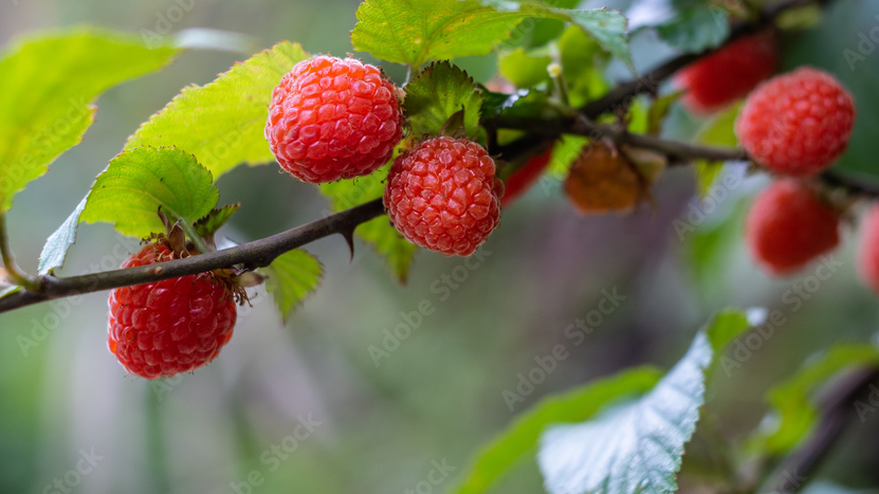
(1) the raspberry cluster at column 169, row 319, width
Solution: 1.5 cm
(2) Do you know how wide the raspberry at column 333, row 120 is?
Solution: 1.5 cm
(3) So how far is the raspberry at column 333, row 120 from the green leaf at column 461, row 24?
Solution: 2.1 cm
